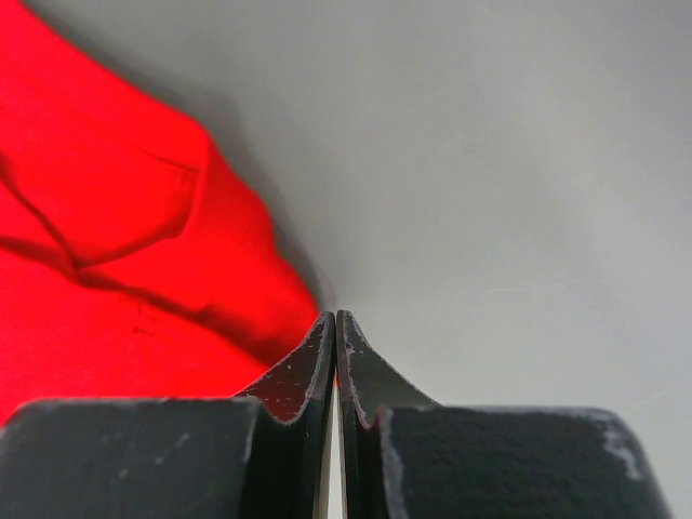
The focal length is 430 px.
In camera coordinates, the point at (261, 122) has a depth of 134 millimetres.
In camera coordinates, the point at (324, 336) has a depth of 119 millimetres.
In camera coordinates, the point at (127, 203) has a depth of 133 millimetres.
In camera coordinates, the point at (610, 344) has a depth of 173 millimetres.
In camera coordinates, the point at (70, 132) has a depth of 124 millimetres.
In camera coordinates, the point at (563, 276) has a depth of 160 millimetres.
